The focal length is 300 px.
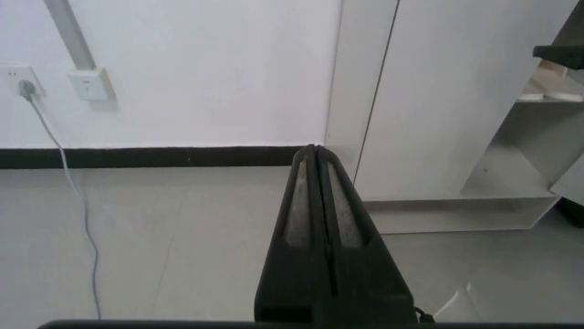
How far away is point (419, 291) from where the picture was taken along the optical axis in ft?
2.007

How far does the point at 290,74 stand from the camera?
666 millimetres

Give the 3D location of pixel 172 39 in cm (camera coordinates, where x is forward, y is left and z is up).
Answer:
(60.0, 23.7, 25.7)

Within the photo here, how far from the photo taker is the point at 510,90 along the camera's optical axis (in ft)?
1.461

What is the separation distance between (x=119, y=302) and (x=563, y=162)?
0.935 meters

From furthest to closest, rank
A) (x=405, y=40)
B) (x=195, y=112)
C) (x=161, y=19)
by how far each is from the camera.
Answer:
(x=195, y=112)
(x=161, y=19)
(x=405, y=40)

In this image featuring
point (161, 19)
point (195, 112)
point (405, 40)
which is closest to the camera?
point (405, 40)

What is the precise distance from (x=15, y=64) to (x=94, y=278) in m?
0.467

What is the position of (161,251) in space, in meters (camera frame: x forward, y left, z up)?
(0.646, 0.280, -0.184)

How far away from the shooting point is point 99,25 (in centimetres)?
57.2

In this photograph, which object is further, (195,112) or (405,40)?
(195,112)

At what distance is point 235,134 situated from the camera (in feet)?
2.497

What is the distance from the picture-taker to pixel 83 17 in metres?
0.562

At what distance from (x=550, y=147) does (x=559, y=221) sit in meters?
0.247

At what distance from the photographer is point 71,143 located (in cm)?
73.7

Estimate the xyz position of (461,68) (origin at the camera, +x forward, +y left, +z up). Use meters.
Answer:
(0.411, -0.237, 0.137)

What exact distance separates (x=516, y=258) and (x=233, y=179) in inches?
27.71

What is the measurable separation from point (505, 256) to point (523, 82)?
0.437 metres

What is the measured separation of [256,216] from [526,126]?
0.674 m

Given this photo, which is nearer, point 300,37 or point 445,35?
point 445,35

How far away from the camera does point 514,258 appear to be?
0.678m

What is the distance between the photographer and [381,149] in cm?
49.8

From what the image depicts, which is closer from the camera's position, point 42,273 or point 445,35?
point 445,35
